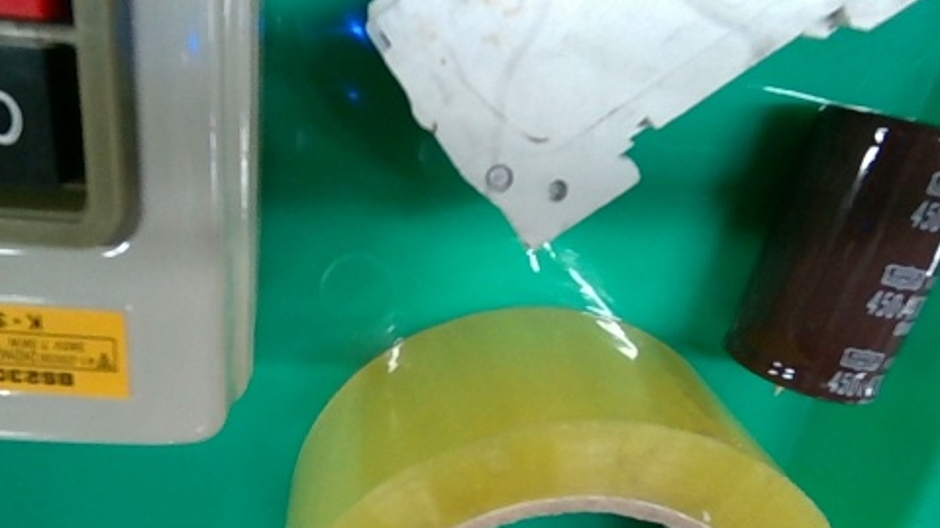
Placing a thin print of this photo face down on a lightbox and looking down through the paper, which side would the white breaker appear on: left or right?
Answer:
left
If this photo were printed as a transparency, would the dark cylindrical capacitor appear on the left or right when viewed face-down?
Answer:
left
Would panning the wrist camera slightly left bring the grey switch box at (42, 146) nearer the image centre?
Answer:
yes
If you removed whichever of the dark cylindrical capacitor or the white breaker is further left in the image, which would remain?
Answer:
the dark cylindrical capacitor
